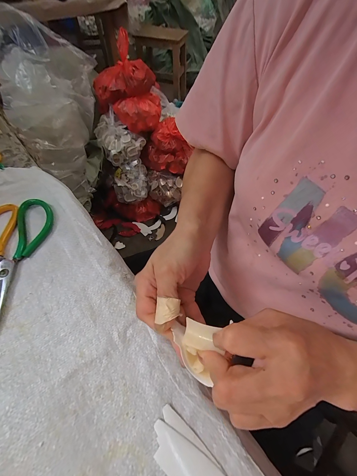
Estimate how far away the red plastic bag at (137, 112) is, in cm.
97.7
